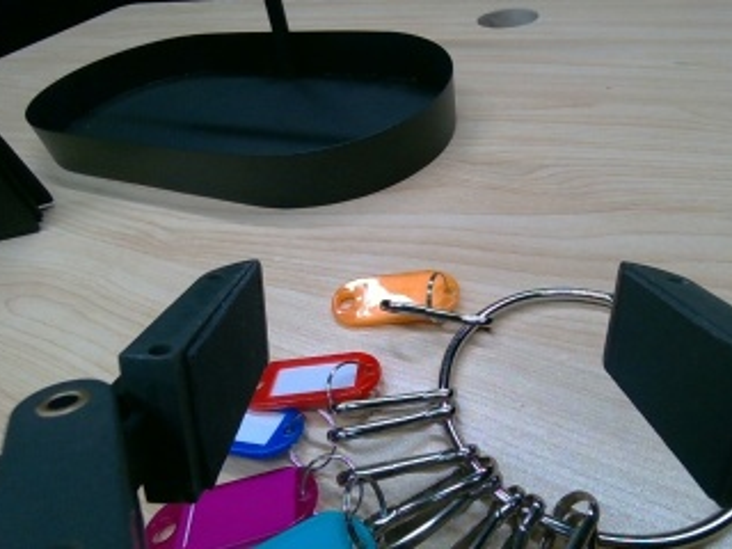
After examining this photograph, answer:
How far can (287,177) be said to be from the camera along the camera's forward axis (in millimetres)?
236

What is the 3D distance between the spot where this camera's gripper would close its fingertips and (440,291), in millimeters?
68

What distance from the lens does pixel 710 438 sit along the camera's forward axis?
7.1 cm

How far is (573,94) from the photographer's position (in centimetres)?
28.6

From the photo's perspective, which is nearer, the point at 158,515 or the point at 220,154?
the point at 158,515

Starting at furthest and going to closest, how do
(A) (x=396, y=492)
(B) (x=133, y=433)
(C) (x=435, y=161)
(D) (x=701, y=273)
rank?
1. (C) (x=435, y=161)
2. (D) (x=701, y=273)
3. (A) (x=396, y=492)
4. (B) (x=133, y=433)

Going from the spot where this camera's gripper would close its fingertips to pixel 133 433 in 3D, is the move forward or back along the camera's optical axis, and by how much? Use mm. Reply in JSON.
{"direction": "back", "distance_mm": 45}

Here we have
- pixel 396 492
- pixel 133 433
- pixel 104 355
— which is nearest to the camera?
pixel 133 433

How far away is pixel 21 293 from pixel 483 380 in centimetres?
21.3

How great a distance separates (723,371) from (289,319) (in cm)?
14.9

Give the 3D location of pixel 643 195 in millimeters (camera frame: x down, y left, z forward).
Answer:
(-34, -121, 209)

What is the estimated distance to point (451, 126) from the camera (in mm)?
267

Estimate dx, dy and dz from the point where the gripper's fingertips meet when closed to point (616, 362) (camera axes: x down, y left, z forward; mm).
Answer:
(11, -34, -16)

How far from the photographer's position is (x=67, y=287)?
234 mm

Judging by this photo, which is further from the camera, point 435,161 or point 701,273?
point 435,161

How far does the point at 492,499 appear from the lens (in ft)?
0.417

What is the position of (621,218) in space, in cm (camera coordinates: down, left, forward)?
(-2.3, -10.7, 20.1)

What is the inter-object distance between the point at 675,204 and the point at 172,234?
231 millimetres

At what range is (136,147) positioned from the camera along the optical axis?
10.58 inches

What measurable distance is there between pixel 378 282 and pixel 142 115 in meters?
0.272

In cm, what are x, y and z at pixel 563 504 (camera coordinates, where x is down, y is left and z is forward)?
(5.8, -5.0, 12.2)

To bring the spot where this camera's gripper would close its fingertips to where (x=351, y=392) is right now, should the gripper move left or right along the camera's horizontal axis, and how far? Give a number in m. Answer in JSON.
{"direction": "left", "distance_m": 0.020}

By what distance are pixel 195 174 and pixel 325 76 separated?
0.148 m

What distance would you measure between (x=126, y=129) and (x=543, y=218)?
0.960 feet

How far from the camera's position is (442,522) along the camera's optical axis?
12.3cm

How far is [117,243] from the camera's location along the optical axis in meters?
0.253
